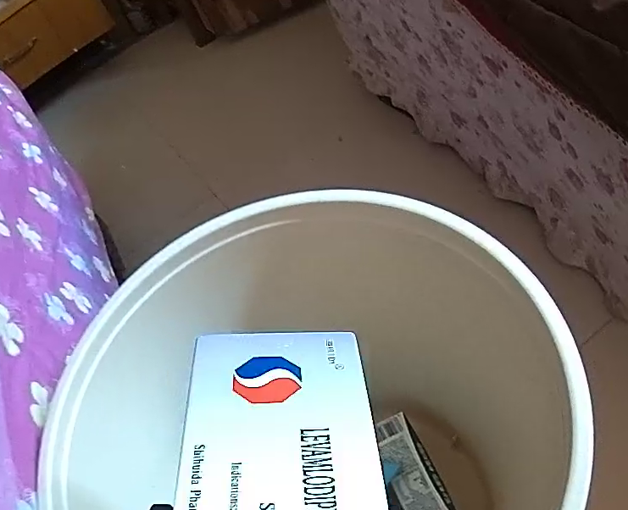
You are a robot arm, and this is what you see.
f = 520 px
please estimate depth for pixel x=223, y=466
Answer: 10.6 centimetres
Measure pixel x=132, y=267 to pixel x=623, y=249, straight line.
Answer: 72.9 centimetres
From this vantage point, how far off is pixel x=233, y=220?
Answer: 29.5 centimetres
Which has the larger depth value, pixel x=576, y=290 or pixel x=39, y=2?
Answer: pixel x=39, y=2
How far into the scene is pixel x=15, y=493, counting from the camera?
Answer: 18.8 centimetres
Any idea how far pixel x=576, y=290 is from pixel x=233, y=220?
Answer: 49.8 centimetres
